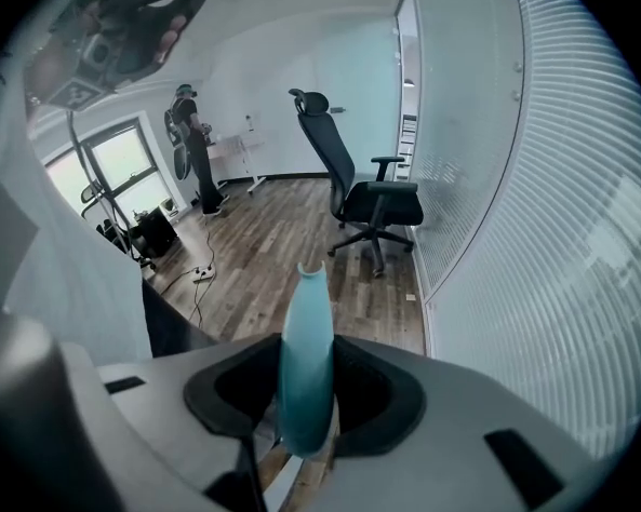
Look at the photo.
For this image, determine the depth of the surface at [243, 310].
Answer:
102 centimeters
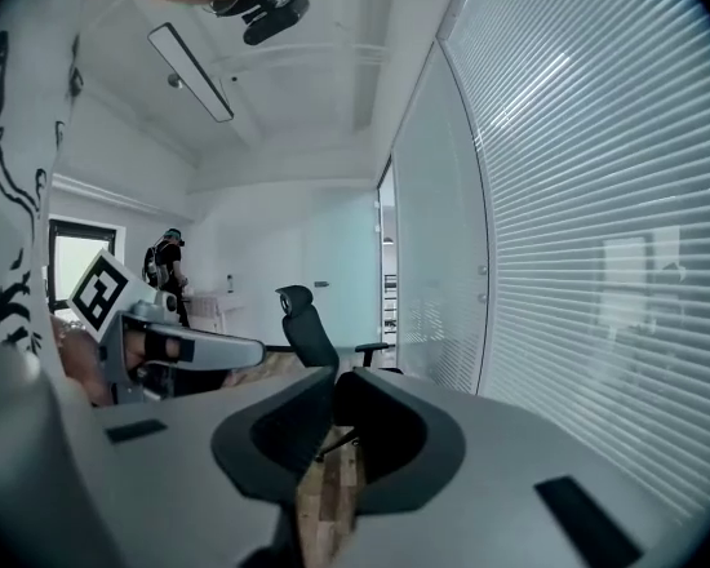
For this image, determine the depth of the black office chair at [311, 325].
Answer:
121 centimeters
